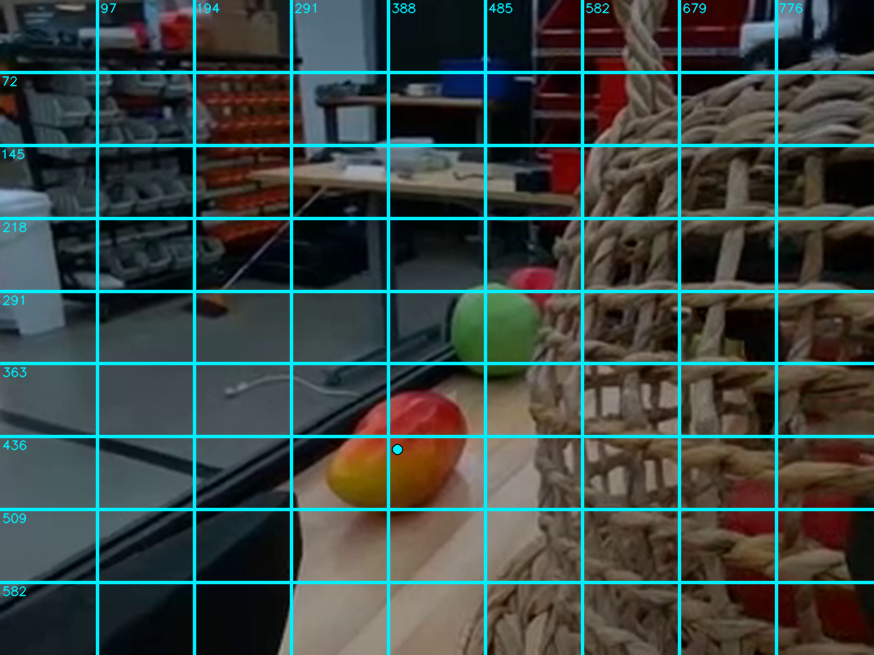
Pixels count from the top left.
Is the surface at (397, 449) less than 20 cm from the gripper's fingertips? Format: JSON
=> {"estimate": false}
